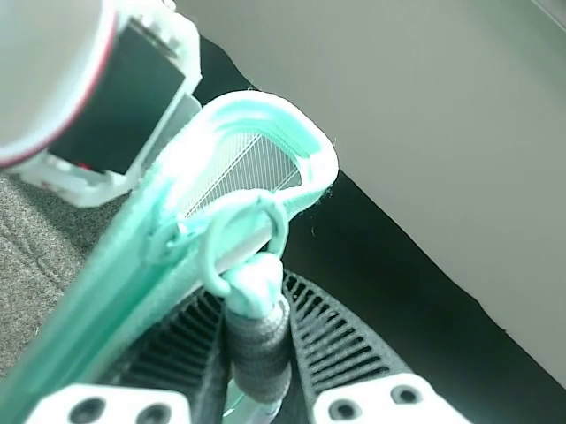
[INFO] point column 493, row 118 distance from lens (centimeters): 31.7
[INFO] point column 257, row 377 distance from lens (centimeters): 10.3
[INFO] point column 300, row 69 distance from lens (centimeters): 40.0
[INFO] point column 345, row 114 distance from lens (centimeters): 39.9
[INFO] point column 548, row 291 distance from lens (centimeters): 37.5
